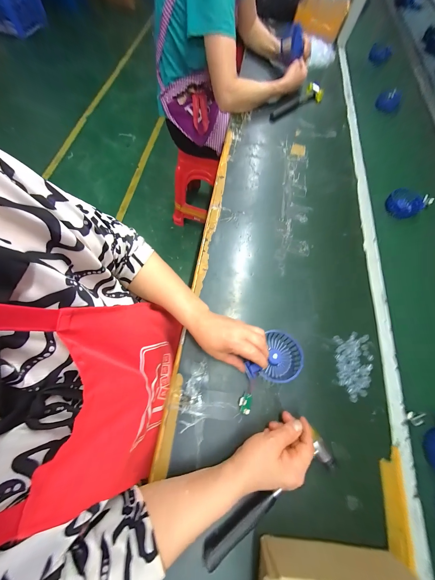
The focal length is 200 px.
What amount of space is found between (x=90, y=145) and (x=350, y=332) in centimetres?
189.3

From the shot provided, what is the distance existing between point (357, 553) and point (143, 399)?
370 mm

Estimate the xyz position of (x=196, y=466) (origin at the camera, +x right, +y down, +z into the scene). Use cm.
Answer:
(-3.4, 27.7, 30.7)

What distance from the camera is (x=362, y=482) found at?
31.7 cm

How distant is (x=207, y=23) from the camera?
51.3 cm

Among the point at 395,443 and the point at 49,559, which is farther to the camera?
the point at 395,443

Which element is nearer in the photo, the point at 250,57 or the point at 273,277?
the point at 273,277

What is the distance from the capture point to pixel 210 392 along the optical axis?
35.5 centimetres

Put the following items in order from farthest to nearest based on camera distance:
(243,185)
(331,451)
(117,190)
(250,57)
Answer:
(117,190)
(250,57)
(243,185)
(331,451)

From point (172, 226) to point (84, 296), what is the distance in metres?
1.197

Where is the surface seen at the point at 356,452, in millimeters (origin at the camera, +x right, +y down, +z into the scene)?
(236, 275, 331)

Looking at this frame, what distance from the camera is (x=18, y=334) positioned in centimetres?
16.3

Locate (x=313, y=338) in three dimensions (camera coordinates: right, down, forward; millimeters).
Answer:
(198, 100, 404)

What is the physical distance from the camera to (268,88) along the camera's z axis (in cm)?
61.9

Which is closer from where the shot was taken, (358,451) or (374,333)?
(358,451)

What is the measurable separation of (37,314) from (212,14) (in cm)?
78.5

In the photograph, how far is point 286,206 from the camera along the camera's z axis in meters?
0.523

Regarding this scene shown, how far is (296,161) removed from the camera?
0.573 m

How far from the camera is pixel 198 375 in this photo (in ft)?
1.200

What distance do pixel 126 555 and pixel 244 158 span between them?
2.581 feet

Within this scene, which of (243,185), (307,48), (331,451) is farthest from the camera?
(307,48)

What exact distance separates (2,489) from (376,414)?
49.9 centimetres

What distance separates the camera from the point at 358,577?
0.239 m
